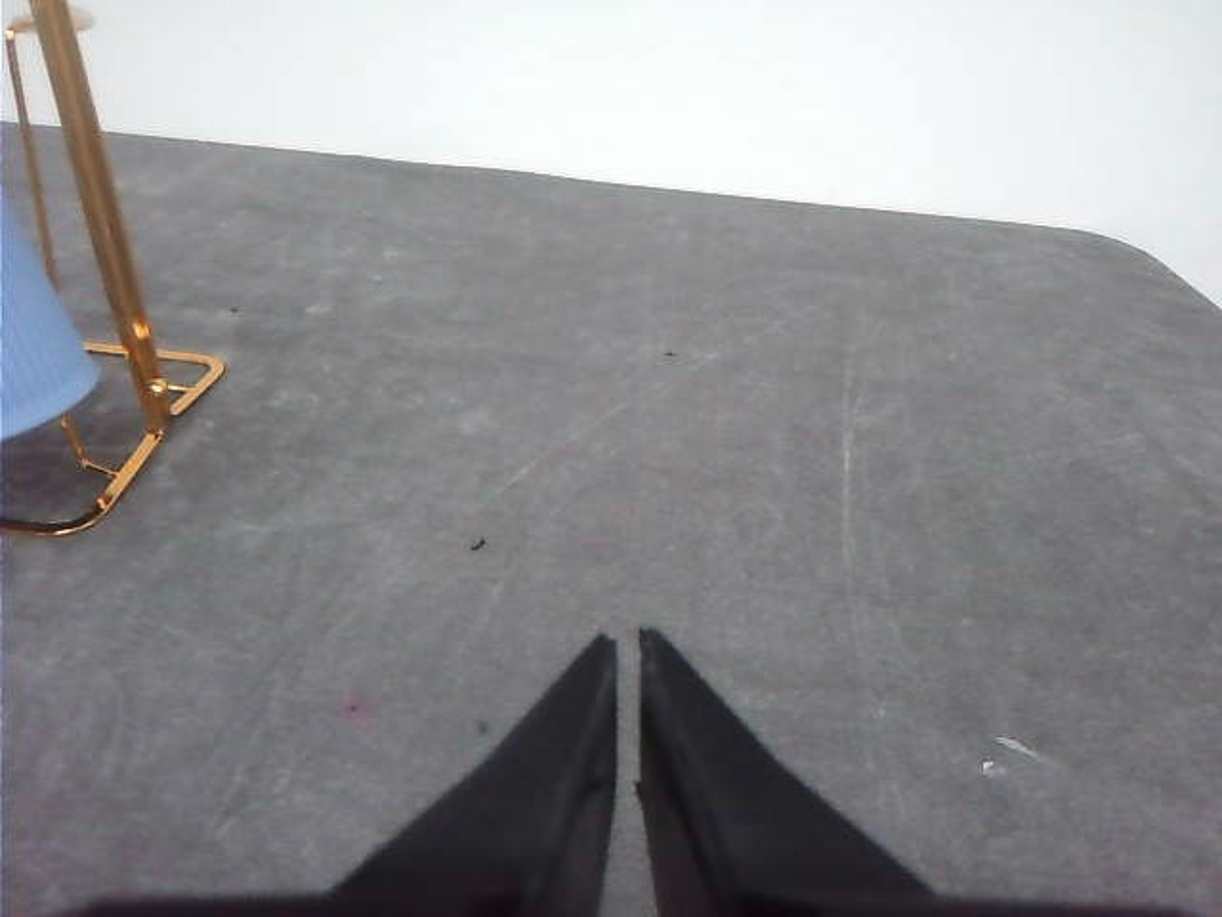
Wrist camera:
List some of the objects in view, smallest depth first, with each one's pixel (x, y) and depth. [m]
copper metal stand: [56, 25], 0.262 m
light blue cup: [46, 369], 0.273 m

